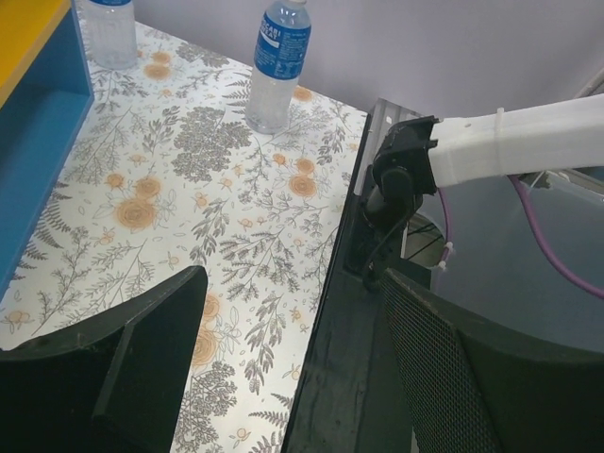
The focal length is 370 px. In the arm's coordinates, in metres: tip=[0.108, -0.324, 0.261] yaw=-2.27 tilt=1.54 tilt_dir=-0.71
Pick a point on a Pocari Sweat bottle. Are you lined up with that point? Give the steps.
Pocari Sweat bottle: pixel (284, 35)
Spot straight below the gripper: (222, 408)
Error right in the image: about 0.007 m
Error up in the image: about 0.379 m
Image right, in the arm's axes = (cos(yaw), sin(yaw)) = (cos(-2.27), sin(-2.27)) = (-0.644, -0.765)
Image up, in the arm's axes = (-sin(yaw), cos(yaw)) = (0.765, -0.644)
Move = error right * image right + error up * image up = 0.007 * (-0.644, -0.765) + 0.379 * (0.765, -0.644) = (0.285, -0.249) m
Target = tip + move = (0.108, -0.324) + (0.285, -0.249) = (0.393, -0.573) m
Length of the move = sqrt(0.285^2 + (-0.249)^2) = 0.378 m
Lined up (within 0.02 m)? 0.378 >= 0.02, so no
